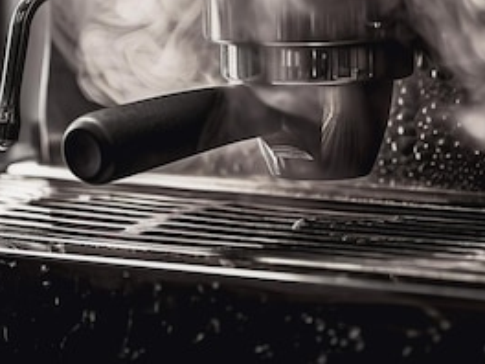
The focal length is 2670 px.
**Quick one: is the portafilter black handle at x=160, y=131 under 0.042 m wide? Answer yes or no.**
Yes

